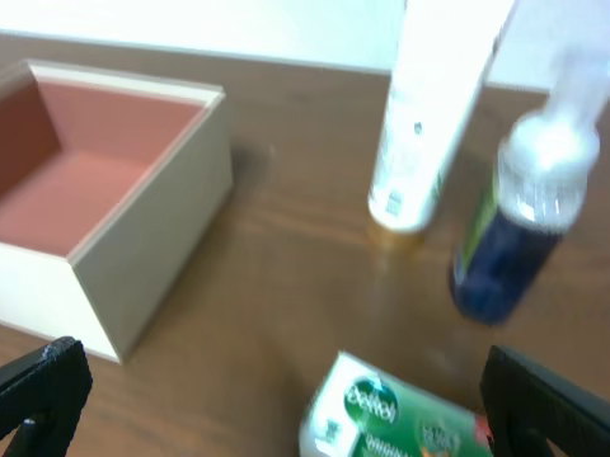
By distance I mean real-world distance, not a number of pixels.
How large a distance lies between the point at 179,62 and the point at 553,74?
19.63 inches

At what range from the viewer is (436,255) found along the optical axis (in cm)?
32.8

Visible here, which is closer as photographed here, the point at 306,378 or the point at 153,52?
the point at 306,378

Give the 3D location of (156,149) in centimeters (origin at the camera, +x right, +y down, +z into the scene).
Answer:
(-13.6, -7.3, 37.1)

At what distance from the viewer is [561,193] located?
8.55 inches

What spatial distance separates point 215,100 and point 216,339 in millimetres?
174

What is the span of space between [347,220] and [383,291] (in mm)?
77

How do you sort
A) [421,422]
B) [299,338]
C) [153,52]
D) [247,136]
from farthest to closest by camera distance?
[153,52] > [247,136] > [299,338] > [421,422]

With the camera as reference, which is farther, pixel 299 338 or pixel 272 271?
pixel 272 271

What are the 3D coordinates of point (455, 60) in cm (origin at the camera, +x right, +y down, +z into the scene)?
(8.1, -9.0, 22.5)

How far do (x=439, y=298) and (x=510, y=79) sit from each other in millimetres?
399

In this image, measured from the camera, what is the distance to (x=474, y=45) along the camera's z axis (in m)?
0.218

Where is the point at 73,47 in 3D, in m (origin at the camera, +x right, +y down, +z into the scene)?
(-0.357, -0.279, 0.608)

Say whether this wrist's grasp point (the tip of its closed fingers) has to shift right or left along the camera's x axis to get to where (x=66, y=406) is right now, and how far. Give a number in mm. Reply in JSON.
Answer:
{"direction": "left", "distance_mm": 45}

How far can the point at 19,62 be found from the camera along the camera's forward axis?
56.2cm

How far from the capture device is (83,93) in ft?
1.141

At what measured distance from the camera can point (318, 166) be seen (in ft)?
1.336

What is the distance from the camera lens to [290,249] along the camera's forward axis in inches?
12.77

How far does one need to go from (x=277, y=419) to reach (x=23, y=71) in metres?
0.349

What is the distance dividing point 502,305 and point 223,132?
0.773ft

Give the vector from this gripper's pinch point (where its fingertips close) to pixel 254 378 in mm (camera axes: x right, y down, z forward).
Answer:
(-24, 56, 151)

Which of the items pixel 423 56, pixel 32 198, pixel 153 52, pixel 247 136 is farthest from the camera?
pixel 153 52

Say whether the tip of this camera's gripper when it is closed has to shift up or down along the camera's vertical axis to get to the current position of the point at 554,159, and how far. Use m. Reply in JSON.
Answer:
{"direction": "up", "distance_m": 0.069}

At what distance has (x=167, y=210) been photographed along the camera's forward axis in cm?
26.0

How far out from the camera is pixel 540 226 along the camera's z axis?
0.737ft

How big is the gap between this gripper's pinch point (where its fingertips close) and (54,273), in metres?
0.149

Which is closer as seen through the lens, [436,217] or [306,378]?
[306,378]
